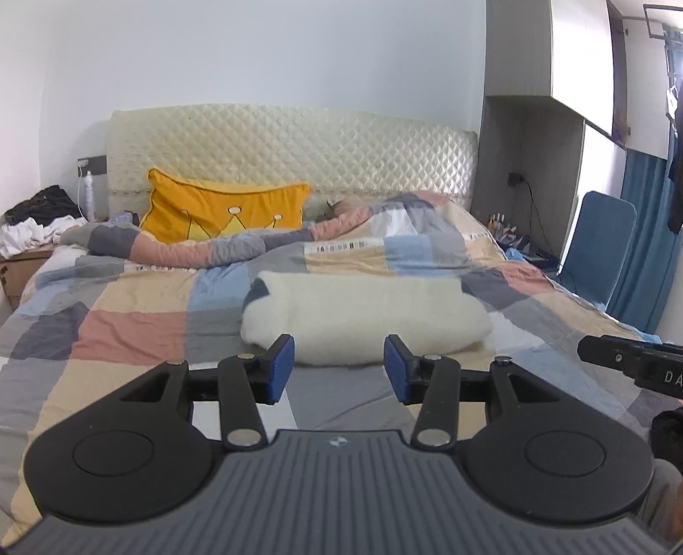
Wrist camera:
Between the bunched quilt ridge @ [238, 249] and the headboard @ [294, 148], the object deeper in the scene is the headboard.
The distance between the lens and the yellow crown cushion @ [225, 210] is 1111 millimetres.
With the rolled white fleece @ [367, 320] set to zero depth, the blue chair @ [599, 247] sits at 670 millimetres.
